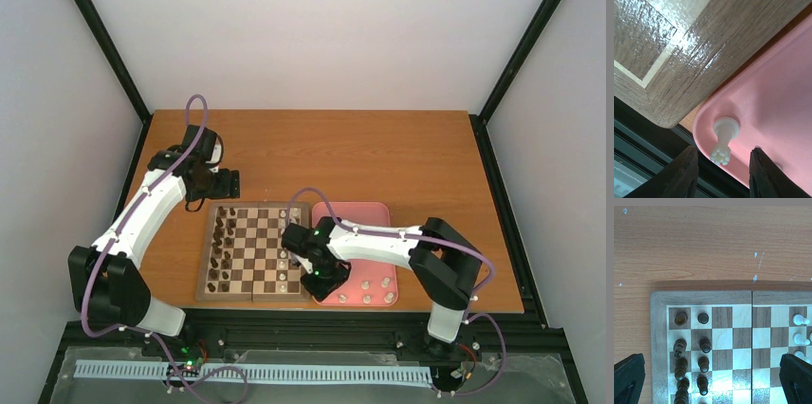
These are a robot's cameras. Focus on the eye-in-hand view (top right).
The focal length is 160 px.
The point at (803, 168): more than 20 cm from the lens or not?
1) Yes
2) No
2)
Along the viewing direction, how far away is the board located at (674, 62)?
1) 9.8 cm
2) 6.8 cm
2)
Which object has the greater depth, the point at (640, 116) or the point at (808, 52)?
1) the point at (640, 116)
2) the point at (808, 52)
1)
If I'm looking through this camera, how far away is the point at (617, 118)?
1) 14.0 cm
2) 21.8 cm
1)
Of the point at (703, 174) and the point at (776, 74), which sits deeper in the scene?
1) the point at (776, 74)
2) the point at (703, 174)
2)
I'd like the distance from the camera to the point at (666, 50).
1) 4.6 cm
2) 3.2 cm
3) 2.3 cm
4) 6.6 cm
4)
Estimate how far the board located at (674, 62) lies from the point at (640, 116) in the physical scene.
1) 9.3 cm
2) 19.0 cm
3) 27.2 cm
4) 13.3 cm
1)
